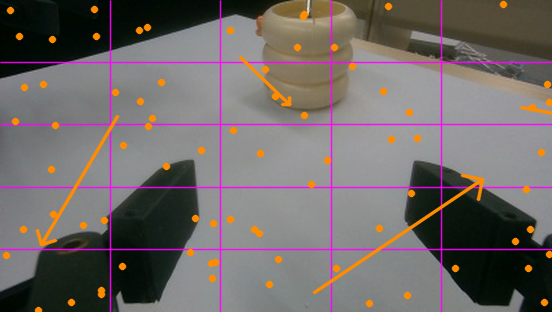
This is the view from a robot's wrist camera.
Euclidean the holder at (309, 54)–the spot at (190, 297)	9 inches.
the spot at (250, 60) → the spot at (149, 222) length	16 inches.
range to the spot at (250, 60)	18 inches.
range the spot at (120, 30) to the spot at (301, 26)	23 inches.
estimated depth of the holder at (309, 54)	11 inches.
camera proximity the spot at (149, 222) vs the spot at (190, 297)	The spot at (149, 222).
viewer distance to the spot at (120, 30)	26 inches.
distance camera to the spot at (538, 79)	66 inches.
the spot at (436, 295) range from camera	7 inches.
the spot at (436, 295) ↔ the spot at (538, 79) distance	86 inches.
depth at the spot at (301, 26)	11 inches.
